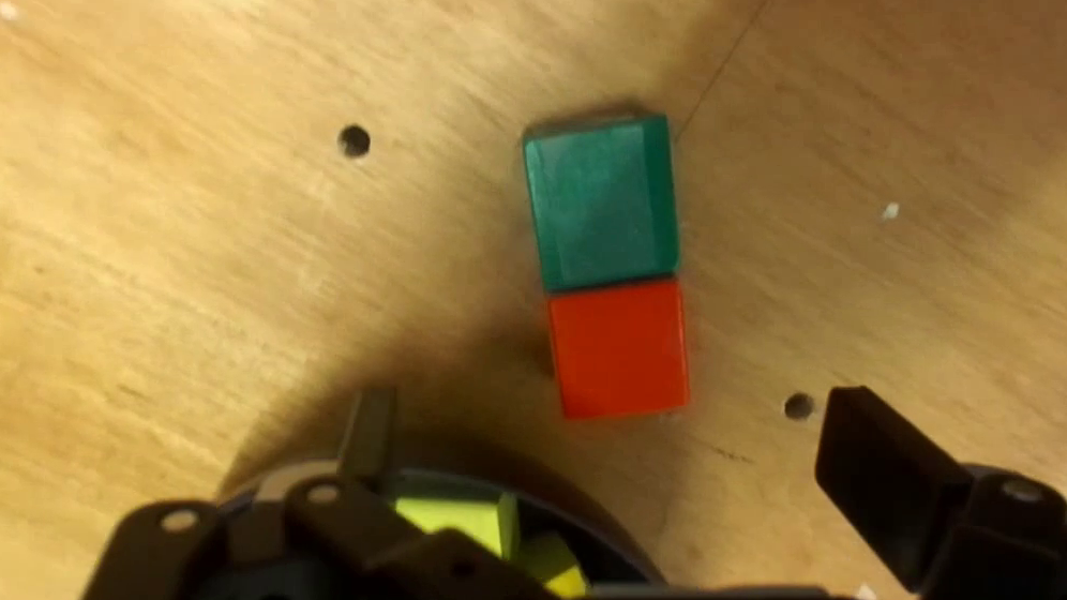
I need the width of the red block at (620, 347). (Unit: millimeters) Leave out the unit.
36
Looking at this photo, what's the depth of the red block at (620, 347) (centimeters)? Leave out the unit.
21.6
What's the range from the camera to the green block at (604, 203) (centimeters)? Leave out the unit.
20.3
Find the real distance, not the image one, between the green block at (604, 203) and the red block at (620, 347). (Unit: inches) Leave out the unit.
1.6
